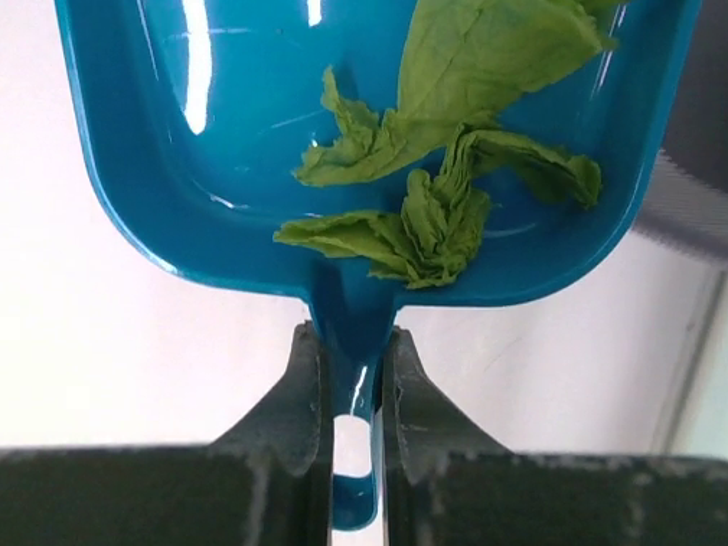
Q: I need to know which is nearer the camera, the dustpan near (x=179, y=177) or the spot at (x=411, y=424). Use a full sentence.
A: In this photo, of the dustpan near (x=179, y=177) and the spot at (x=411, y=424), the one closer to the camera is the spot at (x=411, y=424).
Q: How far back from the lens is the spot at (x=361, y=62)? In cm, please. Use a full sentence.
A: Measured from the camera, the spot at (x=361, y=62) is 12.3 centimeters away.
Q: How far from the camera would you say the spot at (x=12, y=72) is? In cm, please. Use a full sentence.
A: As far as I can tell, the spot at (x=12, y=72) is 24.0 centimeters from the camera.
